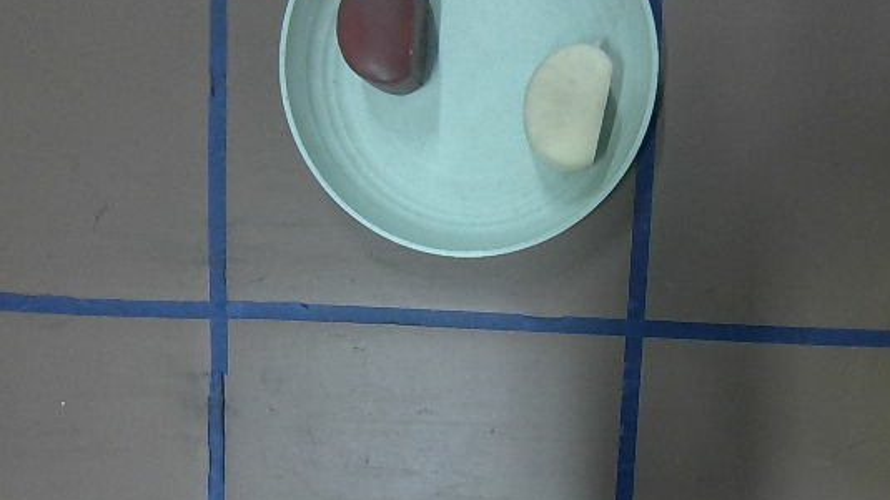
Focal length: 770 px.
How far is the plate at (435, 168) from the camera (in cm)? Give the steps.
True size ≈ 19.7 cm
Edge pixels: (281, 90), (656, 90)
Size in the image = 656 - 281 = 375 px
Depth = focal length × true size / size in the image = 770 × 19.7 / 375 = 40.5 cm
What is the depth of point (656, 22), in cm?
42.1
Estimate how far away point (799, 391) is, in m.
0.437
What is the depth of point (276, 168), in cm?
43.6
